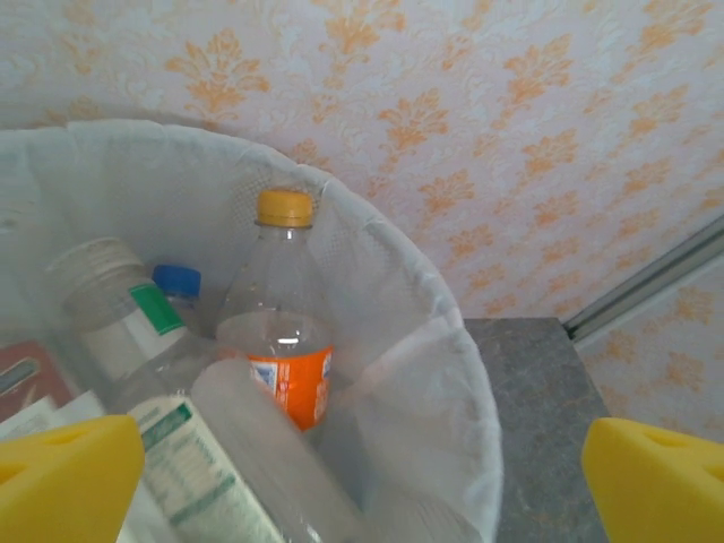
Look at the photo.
**Question:** Could you estimate how much farther the blue cap at (177, 279) is from the camera than the spot at pixel (468, 487) in millimeters? No need to be exact. Tell me briefly.
**Answer:** That's about 93 mm.

**Question:** What's the front-to-back distance from the spot at pixel (76, 438) to the spot at pixel (165, 31), relative to the camera in millimeters? No need to be exact. Tell me briefly.
**Answer:** Just about 162 mm.

**Question:** Which one is closer to the lens, the spot at pixel (246, 410) or the orange-labelled bottle at (283, 328), in this image? Tell me briefly.
**Answer:** The spot at pixel (246, 410).

**Question:** Distance of the blue cap at (177, 279) relative to the orange-labelled bottle at (283, 328) in millimeters? No need to be exact. Tell me briefly.
**Answer:** Around 84 mm.

**Question:** How far back from the spot at pixel (105, 91) is the spot at pixel (542, 393) along the optical axis in millimeters? No need to be exact. Tell me briefly.
**Answer:** Just about 357 mm.

**Question:** Camera-to-spot at pixel (60, 69) range in millimeters? No need to be exact. Tell me briefly.
**Answer:** Roughly 245 mm.

